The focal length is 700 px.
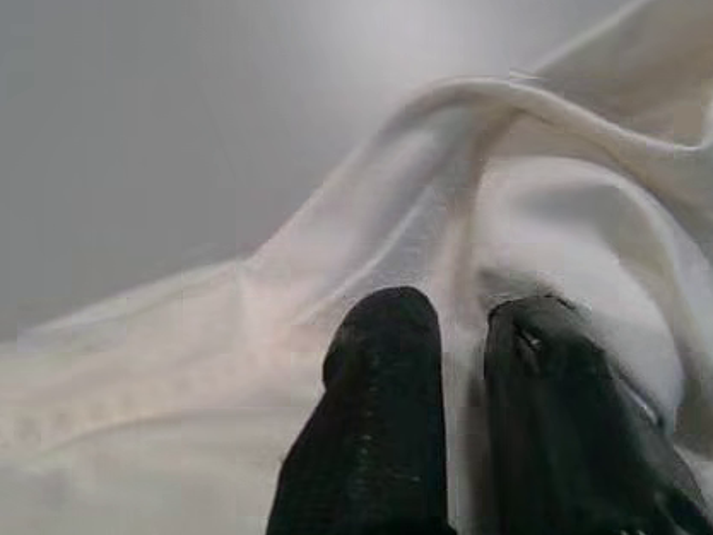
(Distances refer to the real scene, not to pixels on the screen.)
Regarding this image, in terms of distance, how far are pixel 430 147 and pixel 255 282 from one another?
4.5 cm

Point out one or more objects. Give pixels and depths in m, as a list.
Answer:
- cloth (570,204): 0.102 m

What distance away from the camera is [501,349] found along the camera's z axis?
0.272 feet

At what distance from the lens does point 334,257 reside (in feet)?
0.425

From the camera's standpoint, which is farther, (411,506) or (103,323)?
(103,323)

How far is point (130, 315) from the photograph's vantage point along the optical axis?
0.158 metres

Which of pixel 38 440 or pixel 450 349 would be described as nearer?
pixel 450 349

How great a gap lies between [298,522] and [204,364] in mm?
78

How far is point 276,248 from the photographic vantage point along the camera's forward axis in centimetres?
13.9

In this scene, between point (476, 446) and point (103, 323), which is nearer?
point (476, 446)

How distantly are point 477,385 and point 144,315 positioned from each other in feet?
0.278

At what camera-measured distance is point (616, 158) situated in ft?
0.350

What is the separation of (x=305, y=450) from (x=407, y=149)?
0.070 metres

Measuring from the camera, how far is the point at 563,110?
111 millimetres

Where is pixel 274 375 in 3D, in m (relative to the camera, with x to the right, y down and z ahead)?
(-0.015, 0.020, 0.128)

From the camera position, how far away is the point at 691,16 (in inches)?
4.38

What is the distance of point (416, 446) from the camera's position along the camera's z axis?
0.066 metres

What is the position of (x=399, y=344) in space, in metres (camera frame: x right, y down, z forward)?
(0.005, 0.009, 0.080)
